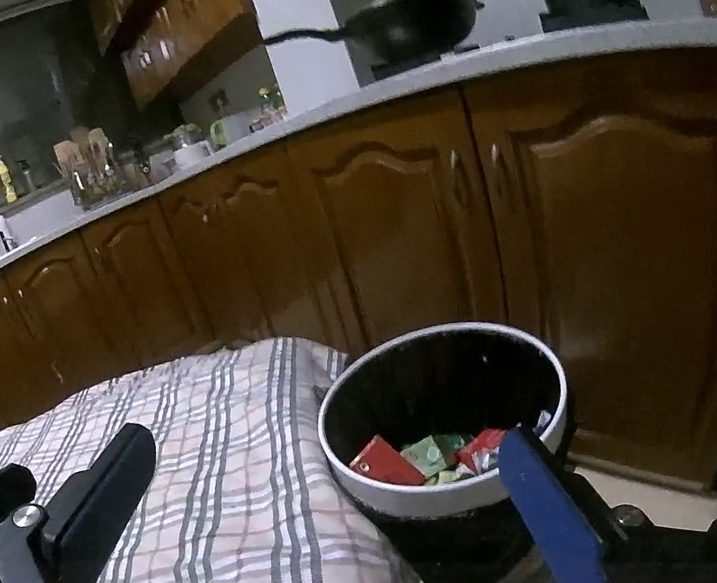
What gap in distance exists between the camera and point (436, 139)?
65.0 cm

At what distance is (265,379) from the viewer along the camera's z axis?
0.447 m

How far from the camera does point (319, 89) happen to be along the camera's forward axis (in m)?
1.153

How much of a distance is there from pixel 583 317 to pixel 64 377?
1677 millimetres

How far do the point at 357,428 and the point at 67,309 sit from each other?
144.9 cm

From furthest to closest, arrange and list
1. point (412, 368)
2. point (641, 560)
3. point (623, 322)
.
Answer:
point (623, 322), point (412, 368), point (641, 560)

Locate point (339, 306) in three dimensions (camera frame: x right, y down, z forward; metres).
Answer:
(-0.048, 0.038, 1.050)

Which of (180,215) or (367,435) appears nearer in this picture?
(367,435)

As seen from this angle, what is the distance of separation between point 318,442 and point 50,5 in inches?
111.40

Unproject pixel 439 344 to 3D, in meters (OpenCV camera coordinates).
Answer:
(0.082, 0.053, 0.413)

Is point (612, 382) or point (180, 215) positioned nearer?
point (612, 382)

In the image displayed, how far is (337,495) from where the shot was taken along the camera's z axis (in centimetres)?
27.2

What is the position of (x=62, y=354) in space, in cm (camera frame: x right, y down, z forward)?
(-112.8, 23.3, 129.5)

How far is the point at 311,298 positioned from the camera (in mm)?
1117

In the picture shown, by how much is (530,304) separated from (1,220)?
6.739 ft

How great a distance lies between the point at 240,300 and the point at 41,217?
46.64 inches

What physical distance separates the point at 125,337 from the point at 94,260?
336 millimetres

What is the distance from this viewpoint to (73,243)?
1.314m

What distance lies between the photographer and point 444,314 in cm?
82.1

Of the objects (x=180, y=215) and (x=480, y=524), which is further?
(x=180, y=215)

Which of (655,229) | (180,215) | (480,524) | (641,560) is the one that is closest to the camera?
(641,560)

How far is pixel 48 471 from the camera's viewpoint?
0.372 m

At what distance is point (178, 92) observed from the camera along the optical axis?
6.258 ft
